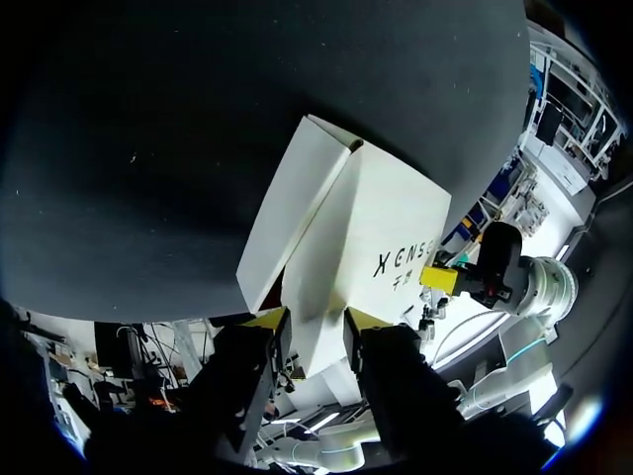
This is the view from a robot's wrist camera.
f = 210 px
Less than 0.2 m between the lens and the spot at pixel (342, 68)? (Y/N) Y
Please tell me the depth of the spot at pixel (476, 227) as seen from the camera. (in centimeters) Depth: 106.1 cm.
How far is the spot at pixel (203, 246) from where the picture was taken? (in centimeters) Close to 13.1 cm.
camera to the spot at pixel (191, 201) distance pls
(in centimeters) That's 10.2 cm.
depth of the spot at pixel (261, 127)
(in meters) 0.094 m.
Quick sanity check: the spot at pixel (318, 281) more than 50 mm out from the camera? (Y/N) Y
